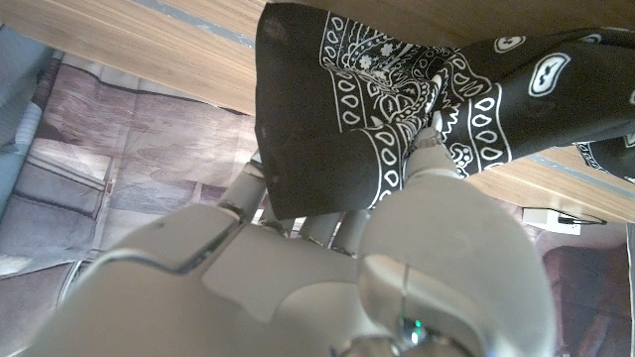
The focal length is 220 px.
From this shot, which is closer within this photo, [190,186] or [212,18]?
[212,18]

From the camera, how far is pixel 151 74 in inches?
17.08

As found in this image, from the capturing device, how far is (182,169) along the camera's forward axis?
48.5cm

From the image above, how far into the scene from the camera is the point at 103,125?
0.471m

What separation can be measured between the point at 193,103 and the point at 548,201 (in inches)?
37.34

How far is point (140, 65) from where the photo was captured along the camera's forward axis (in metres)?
0.407

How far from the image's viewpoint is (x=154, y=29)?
0.966ft

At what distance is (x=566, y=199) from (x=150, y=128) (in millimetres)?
1013

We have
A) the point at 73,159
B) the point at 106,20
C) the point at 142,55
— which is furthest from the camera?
the point at 73,159

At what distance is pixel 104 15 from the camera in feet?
0.953

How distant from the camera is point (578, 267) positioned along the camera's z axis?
764mm

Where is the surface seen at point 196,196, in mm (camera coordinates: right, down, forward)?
(-273, 21, 482)

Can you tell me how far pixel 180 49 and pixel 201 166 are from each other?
0.750 feet

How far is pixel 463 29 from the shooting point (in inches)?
7.42

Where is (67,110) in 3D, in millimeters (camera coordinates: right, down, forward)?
(-500, -138, 433)

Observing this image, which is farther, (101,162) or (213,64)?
(101,162)

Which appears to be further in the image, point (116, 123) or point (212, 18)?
point (116, 123)

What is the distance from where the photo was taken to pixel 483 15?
174 millimetres

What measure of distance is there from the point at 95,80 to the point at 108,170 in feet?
0.565

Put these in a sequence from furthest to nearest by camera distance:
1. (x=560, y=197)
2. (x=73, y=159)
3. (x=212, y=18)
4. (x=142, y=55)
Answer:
(x=560, y=197) → (x=73, y=159) → (x=142, y=55) → (x=212, y=18)

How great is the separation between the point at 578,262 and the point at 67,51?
1.505 m

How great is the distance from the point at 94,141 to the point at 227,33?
1.392 ft

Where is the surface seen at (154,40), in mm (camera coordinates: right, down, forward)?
(-243, -196, 319)
